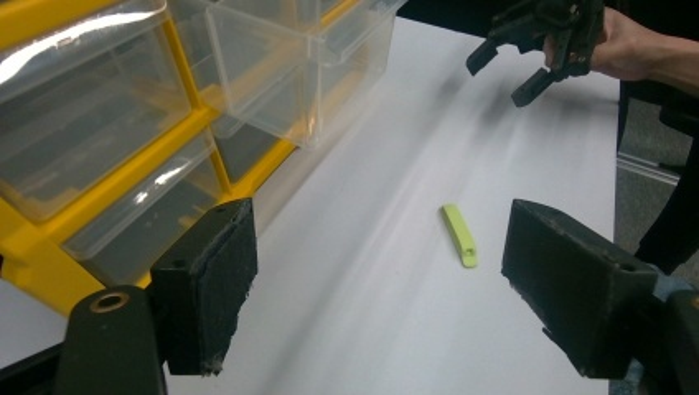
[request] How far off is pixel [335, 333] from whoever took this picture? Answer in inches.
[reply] 11.1 inches
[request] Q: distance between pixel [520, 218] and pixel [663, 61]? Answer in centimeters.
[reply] 44.6 centimeters
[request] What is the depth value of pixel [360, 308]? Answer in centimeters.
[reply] 29.4 centimeters
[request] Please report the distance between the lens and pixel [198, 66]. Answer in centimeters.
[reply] 22.7 centimeters
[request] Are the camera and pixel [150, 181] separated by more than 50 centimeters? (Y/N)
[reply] N
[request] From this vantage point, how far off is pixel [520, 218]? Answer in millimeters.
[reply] 93 millimeters
